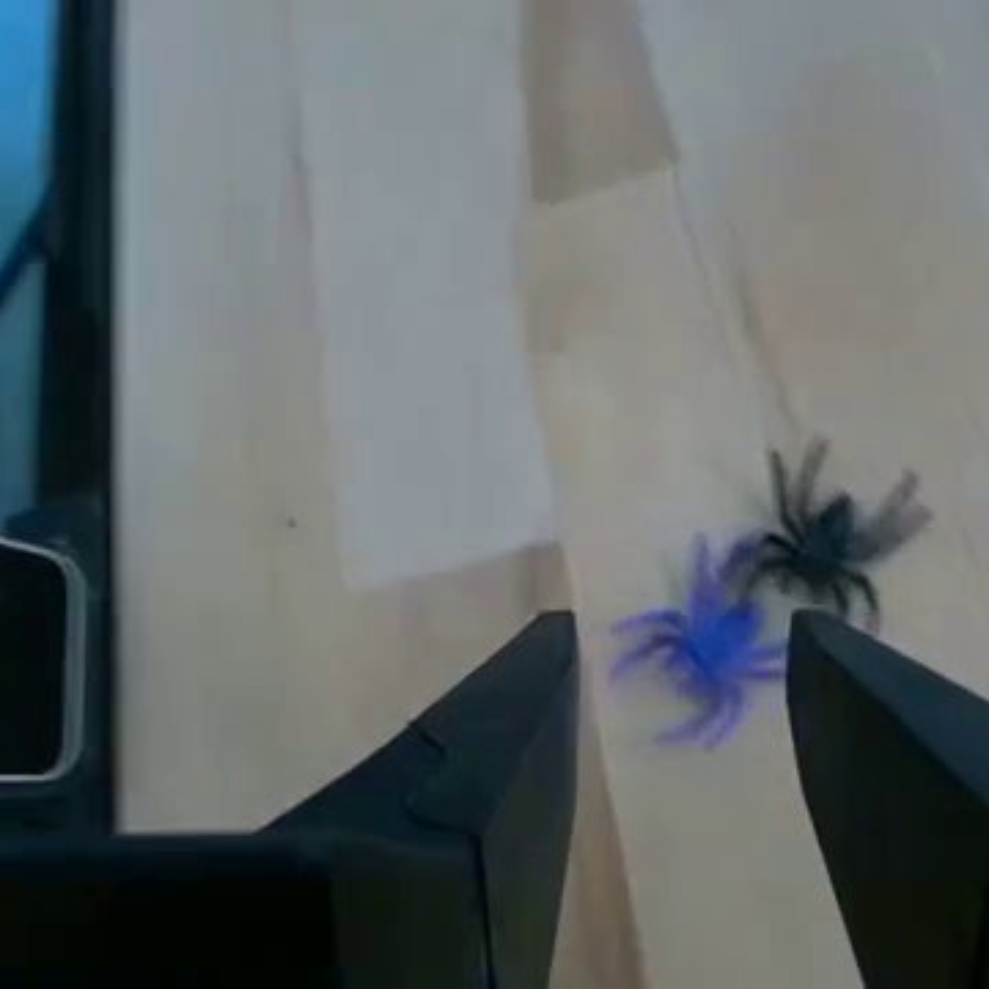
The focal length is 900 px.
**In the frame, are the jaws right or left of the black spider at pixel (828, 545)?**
left

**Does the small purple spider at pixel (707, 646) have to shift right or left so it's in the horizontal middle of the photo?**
left

